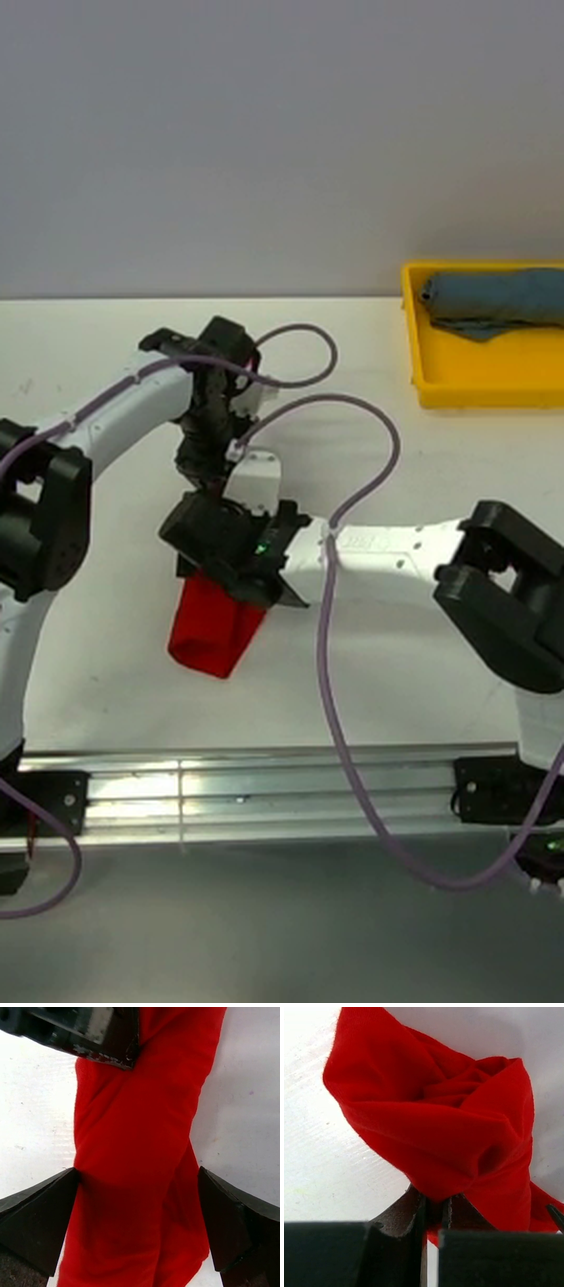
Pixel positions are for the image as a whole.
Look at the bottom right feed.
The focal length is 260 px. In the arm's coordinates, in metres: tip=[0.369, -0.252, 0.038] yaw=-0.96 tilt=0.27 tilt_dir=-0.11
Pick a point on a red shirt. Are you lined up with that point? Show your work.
Red shirt: at (438, 1120)
Going straight down, the gripper lands at: (435, 1149)
Gap right in the picture ≈ -0.003 m
Gap up in the picture ≈ 0.056 m
Picture right, in the arm's axes = (cos(yaw), sin(yaw)) = (cos(-0.96), sin(-0.96)) = (0.574, -0.819)
Picture up, in the arm's axes = (-sin(yaw), cos(yaw)) = (0.819, 0.574)
Move = gap right · picture right + gap up · picture up = -0.003 · (0.574, -0.819) + 0.056 · (0.819, 0.574) = (0.044, 0.035) m
Target = tip + move = (0.369, -0.252) + (0.044, 0.035) = (0.413, -0.217) m
Distance to move = √(0.044² + 0.035²) = 0.056 m
Lined up (within 0.02 m)? 0.056 ≥ 0.02, so no
